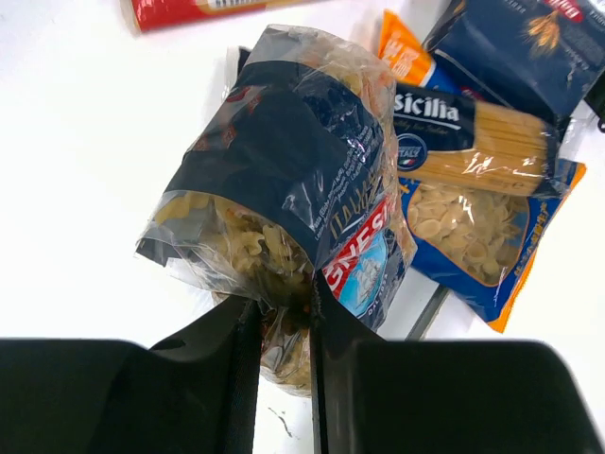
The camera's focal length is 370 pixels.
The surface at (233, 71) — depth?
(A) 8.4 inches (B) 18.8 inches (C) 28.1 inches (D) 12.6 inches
D
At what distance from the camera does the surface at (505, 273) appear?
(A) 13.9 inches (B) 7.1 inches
A
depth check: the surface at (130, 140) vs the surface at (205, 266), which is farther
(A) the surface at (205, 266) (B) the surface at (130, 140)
B
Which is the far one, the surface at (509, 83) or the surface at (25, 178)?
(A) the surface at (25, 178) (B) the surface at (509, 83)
B
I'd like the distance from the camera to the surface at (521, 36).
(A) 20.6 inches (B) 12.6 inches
B
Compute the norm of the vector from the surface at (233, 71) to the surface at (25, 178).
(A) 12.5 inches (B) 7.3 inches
B
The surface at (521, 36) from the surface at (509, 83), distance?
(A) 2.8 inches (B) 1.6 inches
B
